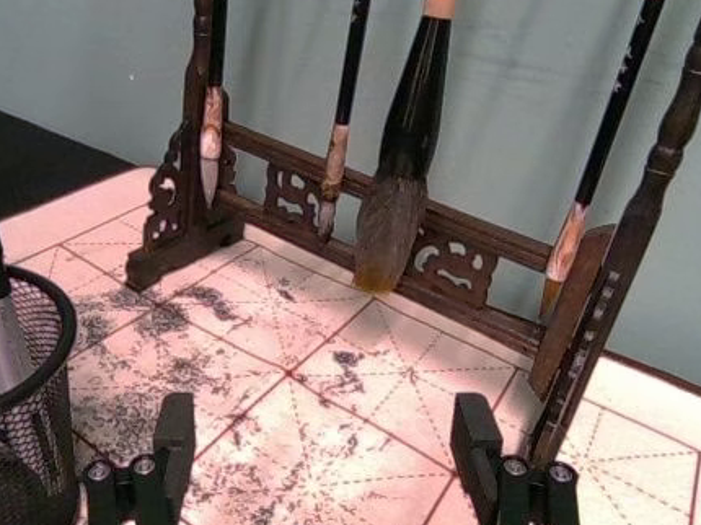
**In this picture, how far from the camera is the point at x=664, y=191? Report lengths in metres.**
Its depth is about 0.268 metres.

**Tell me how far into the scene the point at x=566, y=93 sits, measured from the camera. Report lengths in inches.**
15.3 inches or so.

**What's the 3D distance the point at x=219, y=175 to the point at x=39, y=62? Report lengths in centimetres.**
Roughly 29.0 centimetres.

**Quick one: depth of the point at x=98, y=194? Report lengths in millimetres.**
Looks like 499 millimetres.

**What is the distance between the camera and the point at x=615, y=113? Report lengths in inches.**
I'd say 10.7 inches.

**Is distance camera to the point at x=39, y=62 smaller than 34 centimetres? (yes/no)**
No.

